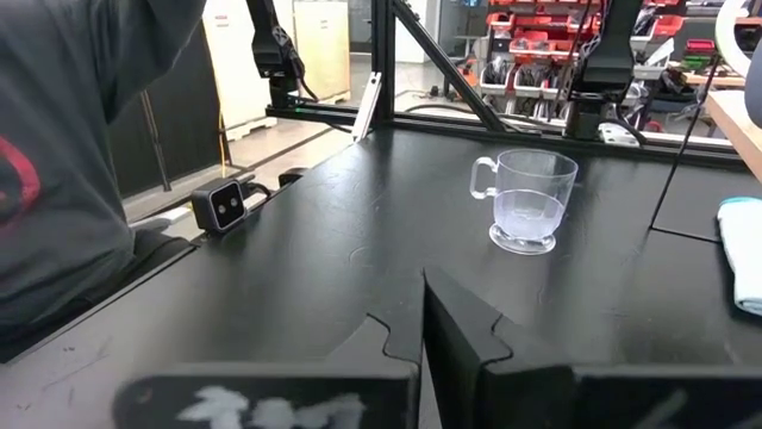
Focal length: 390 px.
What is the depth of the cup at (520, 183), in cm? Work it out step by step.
Physical size ≈ 10.3 cm
Endpoints: (501, 247), (531, 149)
Apparent size = √((531 − 501)² + (247 − 149)²) = 102 px
Distance = focal length × physical size / apparent size = 390 × 10.3 / 102 = 39.4 cm
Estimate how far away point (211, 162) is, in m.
2.626
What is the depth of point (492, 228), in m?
0.412
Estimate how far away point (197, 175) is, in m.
2.531
